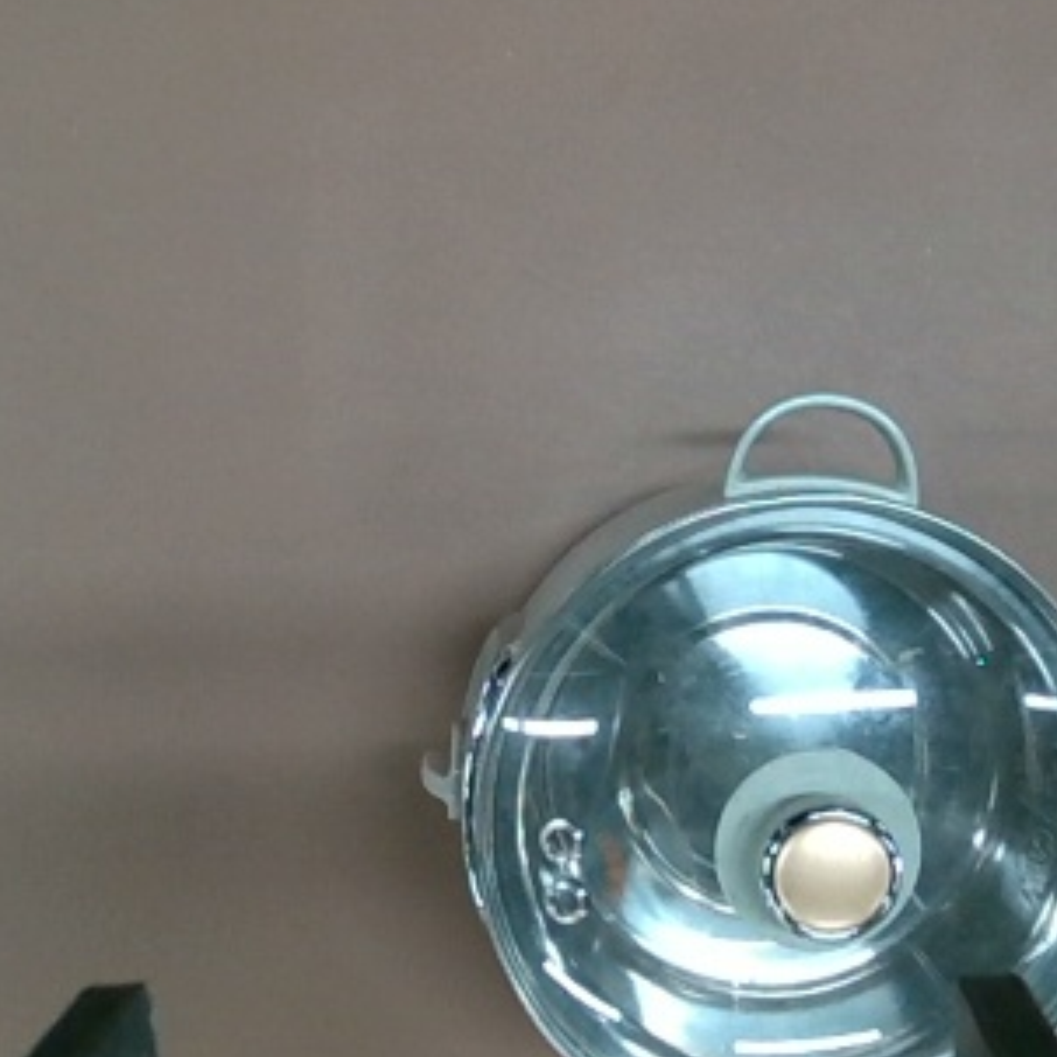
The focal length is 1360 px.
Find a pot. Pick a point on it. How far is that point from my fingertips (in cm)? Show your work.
Where the fingertips would meet: at (556, 1002), depth ≈ 16.4 cm
Pot: at (803, 852), depth ≈ 43.8 cm
Ahead = object depth - fingertip depth = 43.8 - 16.4 = 27.4 cm
Right of the fingertips ≈ 6.2 cm
Down from the fingertips ≈ 5.1 cm
Total distance = sqrt(ahead^2 + right^2 + down^2) = sqrt(27.4^2 + 6.2^2 + 5.1^2) = 28.6 cm
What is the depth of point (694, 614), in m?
0.578
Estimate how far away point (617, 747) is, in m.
0.578
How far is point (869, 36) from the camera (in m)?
0.610
